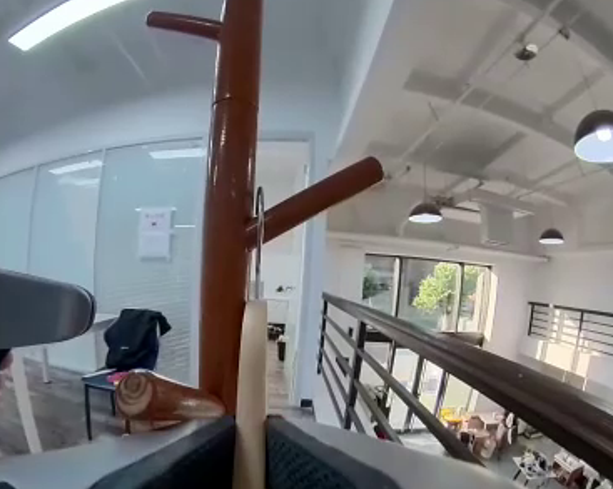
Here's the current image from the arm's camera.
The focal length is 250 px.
Q: Quick one: depth of point 396,216?
A: Looks like 508 centimetres.
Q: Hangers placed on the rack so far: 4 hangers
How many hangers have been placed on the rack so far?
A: So far, 4 hangers have been placed on the rack.
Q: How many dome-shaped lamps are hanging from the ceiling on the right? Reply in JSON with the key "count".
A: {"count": 3}
Q: What's the depth to point 234,456?
A: Depth: 8 centimetres.
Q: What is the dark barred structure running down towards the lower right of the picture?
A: A metal railing
Q: which is nearer, the slanted peg at pixel 319,197 or point 94,196
A: The slanted peg at pixel 319,197, I think.
Q: So is point 119,324 further from the camera than 80 centimetres, would you say? Return a boolean.
A: True
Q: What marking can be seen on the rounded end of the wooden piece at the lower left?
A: It has a wood grain pattern of curved, ring-like lines.
